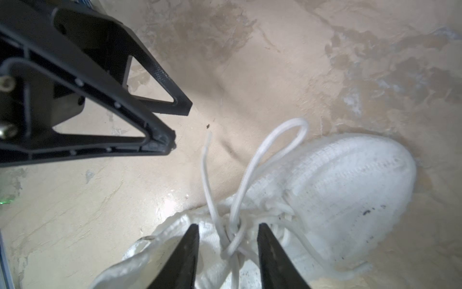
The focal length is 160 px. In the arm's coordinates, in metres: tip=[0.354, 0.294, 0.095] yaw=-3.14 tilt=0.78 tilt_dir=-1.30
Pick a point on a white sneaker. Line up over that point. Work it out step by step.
White sneaker: pixel (329, 193)
Spot straight below the gripper: (232, 229)
Gap right in the image ≈ 0.073 m
Gap up in the image ≈ 0.022 m
Image right, in the arm's axes = (cos(yaw), sin(yaw)) = (cos(-3.14), sin(-3.14)) = (-1.000, -0.002)
Image up, in the arm's axes = (-sin(yaw), cos(yaw)) = (0.002, -1.000)
Move = gap right × image right + gap up × image up = 0.073 × (-1.000, -0.002) + 0.022 × (0.002, -1.000) = (-0.073, -0.022) m
Goal = tip + move = (0.354, 0.294) + (-0.073, -0.022) = (0.281, 0.272) m
Length of the move = √((-0.073)² + (-0.022)²) = 0.076 m
Lined up before moving (within 0.02 m)? 0.076 ≥ 0.02, so no
